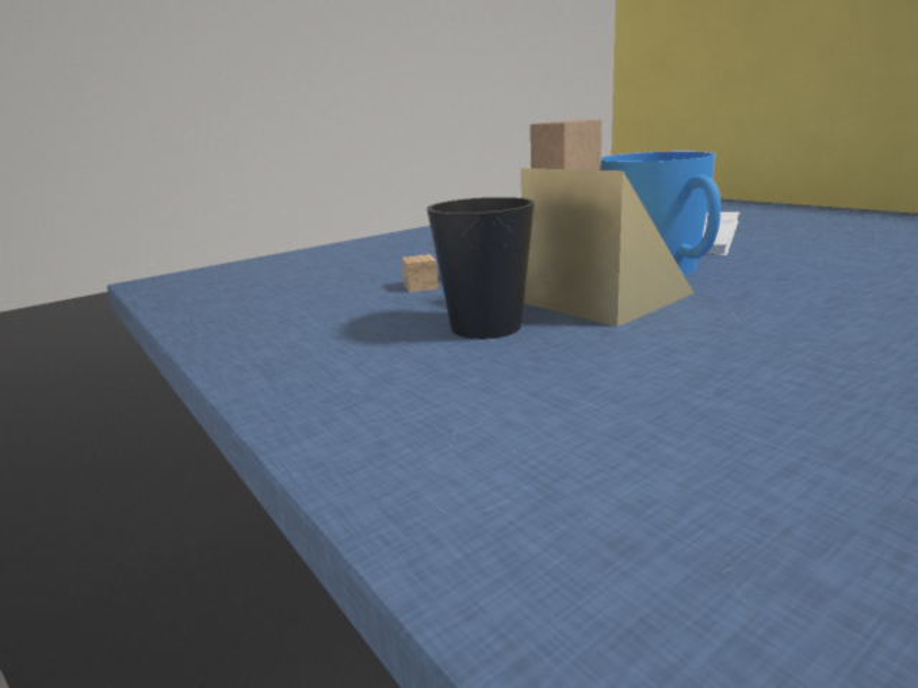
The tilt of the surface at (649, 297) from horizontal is 90 degrees.
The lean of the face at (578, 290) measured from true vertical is 0 degrees.
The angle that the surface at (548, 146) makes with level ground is 90 degrees.
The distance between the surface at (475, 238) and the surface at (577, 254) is 4 inches.
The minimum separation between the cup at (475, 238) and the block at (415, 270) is 3 inches.
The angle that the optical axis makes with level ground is 21 degrees.
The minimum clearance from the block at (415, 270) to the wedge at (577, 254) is 4 inches.
